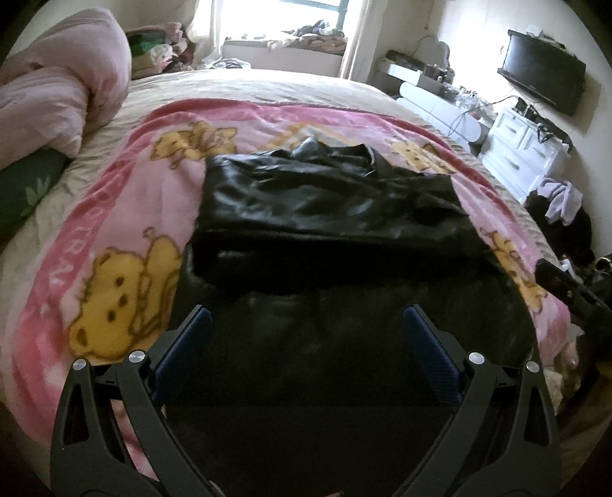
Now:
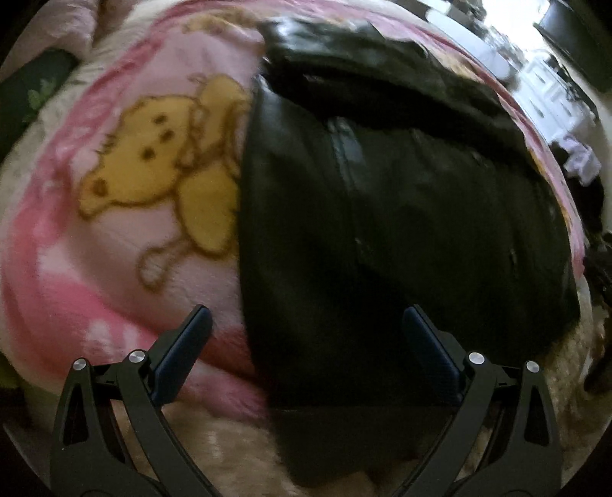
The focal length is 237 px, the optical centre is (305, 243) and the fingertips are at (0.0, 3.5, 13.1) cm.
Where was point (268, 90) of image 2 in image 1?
[192, 267]
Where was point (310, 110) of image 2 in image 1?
[222, 287]
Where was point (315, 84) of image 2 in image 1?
[227, 260]
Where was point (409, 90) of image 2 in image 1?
[322, 240]
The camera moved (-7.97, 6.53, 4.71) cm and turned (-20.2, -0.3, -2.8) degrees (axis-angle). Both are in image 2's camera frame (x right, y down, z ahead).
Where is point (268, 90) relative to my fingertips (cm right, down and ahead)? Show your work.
Match in image 1: (192, 267)
Lens distortion: too large to triangulate
Depth ~ 16.1 cm
Right of the camera ~ -3.0 cm
Down from the camera ~ -12.5 cm
Offset = (right, down, depth) - fingertips = (-3.0, -12.5, 16.1) - (0.0, 3.5, 13.1) = (-3.0, -16.0, 3.0) cm
Would the fingertips close on that exact spot? no
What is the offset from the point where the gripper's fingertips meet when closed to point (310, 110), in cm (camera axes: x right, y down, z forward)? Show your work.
Match in image 1: (222, 287)
Lens distortion: too large to triangulate
Depth ~ 16.4 cm
Right of the camera ~ 0.3 cm
Down from the camera ~ -10.4 cm
Offset = (right, down, depth) - fingertips = (0.3, -10.4, 16.4) - (0.0, 3.5, 13.1) = (0.3, -13.9, 3.3) cm
Would the fingertips close on that exact spot? no
